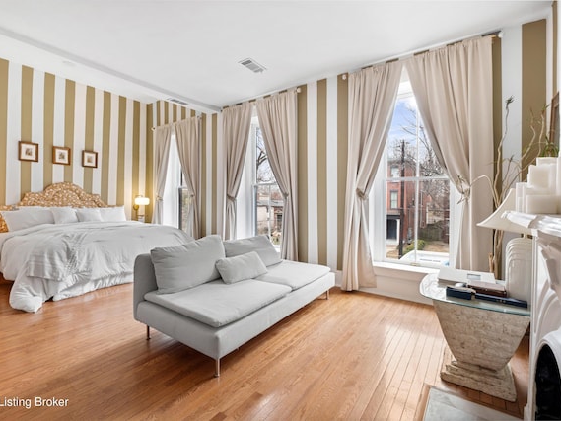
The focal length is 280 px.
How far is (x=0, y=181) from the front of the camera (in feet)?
14.8

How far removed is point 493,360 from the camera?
1.80 meters

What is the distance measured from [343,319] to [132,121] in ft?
20.5

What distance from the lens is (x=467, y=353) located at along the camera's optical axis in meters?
1.86

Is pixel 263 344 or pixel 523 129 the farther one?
pixel 523 129

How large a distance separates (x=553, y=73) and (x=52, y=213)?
6720 millimetres

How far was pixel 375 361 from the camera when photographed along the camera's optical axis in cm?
212

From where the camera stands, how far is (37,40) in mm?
3127

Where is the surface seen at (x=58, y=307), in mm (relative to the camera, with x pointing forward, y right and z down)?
(3052, -2444, 1063)

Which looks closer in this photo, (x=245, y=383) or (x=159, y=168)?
(x=245, y=383)

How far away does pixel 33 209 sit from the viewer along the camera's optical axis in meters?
4.55

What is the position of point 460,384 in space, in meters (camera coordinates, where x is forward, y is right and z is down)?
(1.85, 1.16, 1.12)

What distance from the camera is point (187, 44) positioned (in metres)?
3.22

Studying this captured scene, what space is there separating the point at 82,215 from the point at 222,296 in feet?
13.8

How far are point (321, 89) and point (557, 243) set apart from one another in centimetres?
366

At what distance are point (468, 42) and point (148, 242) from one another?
4.68 meters

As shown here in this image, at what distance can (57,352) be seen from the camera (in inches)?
84.2

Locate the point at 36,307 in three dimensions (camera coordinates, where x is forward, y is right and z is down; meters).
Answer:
(2.92, -2.57, 1.02)

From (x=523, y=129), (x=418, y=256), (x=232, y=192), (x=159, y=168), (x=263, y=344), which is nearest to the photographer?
(x=263, y=344)

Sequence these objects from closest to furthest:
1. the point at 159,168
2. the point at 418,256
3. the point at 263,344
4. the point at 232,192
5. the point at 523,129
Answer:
the point at 263,344, the point at 523,129, the point at 418,256, the point at 232,192, the point at 159,168

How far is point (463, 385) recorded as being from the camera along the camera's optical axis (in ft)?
6.06

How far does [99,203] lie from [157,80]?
3.06 m

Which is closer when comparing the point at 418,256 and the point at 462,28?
the point at 462,28
